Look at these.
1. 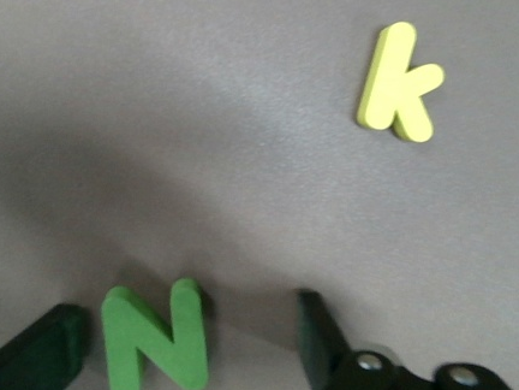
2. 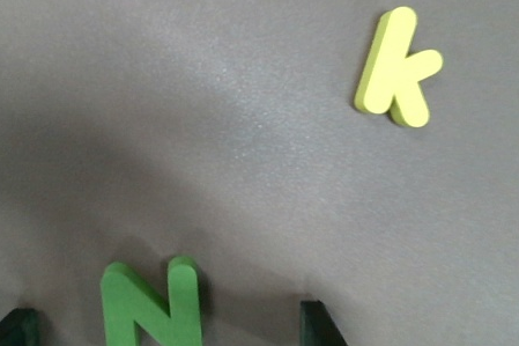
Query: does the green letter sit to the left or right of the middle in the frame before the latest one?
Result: left
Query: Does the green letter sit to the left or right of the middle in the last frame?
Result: left
